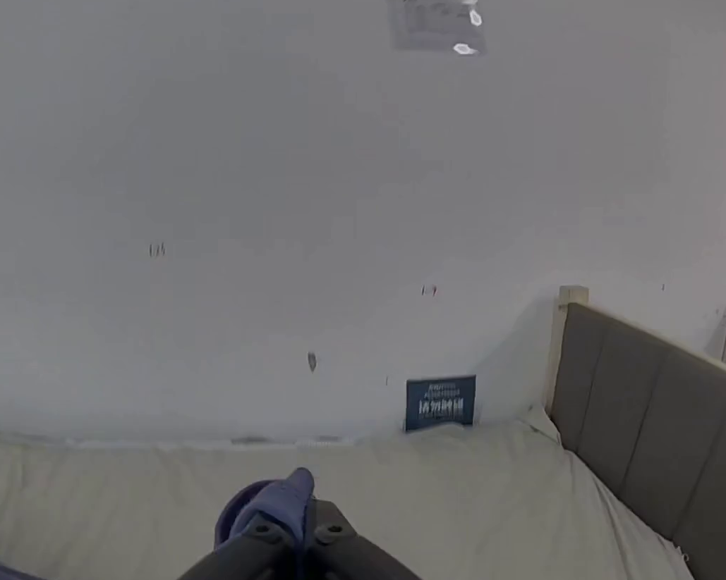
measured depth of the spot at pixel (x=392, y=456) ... 80.6 centimeters
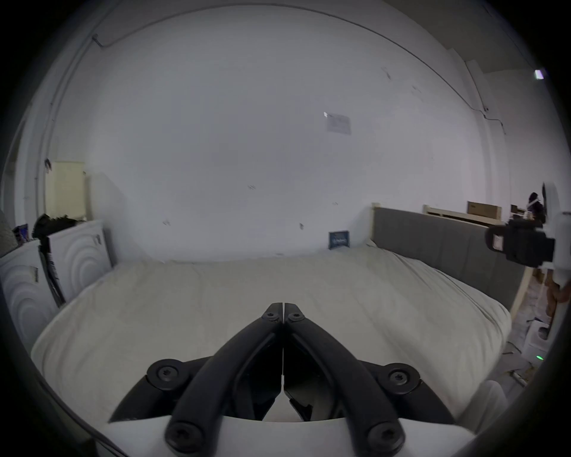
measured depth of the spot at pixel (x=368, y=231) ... 132.4 centimeters
